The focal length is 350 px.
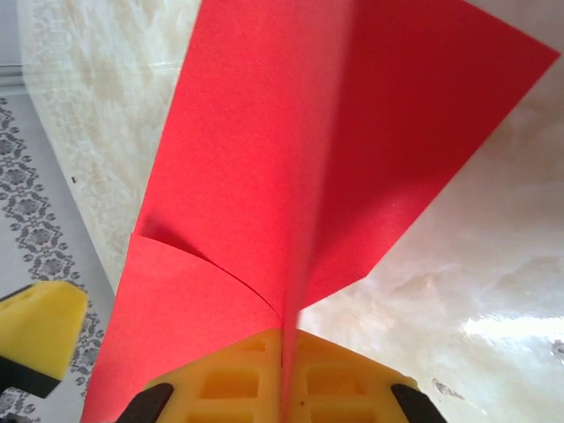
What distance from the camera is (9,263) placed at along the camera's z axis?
0.581 meters

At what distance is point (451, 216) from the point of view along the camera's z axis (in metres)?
0.112

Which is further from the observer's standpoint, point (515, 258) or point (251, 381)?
point (515, 258)

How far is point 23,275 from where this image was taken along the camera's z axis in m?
0.586

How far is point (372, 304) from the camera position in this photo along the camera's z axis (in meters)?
0.150

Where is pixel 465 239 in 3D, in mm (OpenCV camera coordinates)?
(59, 8, 111)

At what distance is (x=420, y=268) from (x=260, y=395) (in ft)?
0.284

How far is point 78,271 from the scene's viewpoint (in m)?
0.618

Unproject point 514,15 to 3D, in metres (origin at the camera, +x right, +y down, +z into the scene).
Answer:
(0.057, -0.050, 0.085)

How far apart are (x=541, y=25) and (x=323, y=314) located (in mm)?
141

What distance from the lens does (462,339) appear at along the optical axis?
0.123 metres

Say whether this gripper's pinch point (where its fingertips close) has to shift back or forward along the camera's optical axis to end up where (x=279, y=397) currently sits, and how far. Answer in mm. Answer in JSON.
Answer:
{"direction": "back", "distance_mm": 34}

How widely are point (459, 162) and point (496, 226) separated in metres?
0.022

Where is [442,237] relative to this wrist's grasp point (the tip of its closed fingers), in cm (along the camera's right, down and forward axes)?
(5.4, -2.8, 2.3)

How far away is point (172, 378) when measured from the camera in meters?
0.066

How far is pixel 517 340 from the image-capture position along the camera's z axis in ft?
0.356

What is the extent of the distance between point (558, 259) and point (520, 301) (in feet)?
0.059

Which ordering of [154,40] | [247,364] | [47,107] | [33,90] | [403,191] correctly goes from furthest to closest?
[33,90]
[47,107]
[154,40]
[403,191]
[247,364]

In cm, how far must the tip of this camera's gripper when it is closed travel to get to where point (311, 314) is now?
9.5

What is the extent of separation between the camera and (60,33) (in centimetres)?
36.1

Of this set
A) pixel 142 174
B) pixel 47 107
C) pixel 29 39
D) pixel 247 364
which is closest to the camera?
pixel 247 364

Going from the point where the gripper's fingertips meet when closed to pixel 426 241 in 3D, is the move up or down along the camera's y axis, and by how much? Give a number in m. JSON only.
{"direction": "up", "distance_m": 0.026}

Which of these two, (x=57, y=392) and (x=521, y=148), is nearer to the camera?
(x=521, y=148)

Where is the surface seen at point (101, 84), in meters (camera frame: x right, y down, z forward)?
(-0.167, -0.121, 0.317)

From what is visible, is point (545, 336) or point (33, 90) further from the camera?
point (33, 90)

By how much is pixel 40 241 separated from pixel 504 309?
700mm

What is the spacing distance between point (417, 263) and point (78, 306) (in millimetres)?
163
